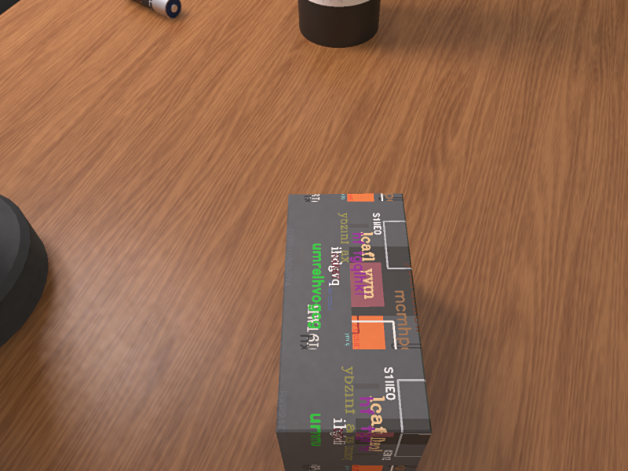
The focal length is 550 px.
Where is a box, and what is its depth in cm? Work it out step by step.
Location: (350, 338)
Opposite edges: (281, 332), (419, 332)
Size in the image = 419 - 281 = 138 px
True size: about 6.0 cm
Distance from the camera = focal length * true size / size in the image = 550 * 6.0 / 138 = 23.9 cm
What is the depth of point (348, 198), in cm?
28.6
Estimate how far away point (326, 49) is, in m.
0.50
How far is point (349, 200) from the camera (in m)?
0.28
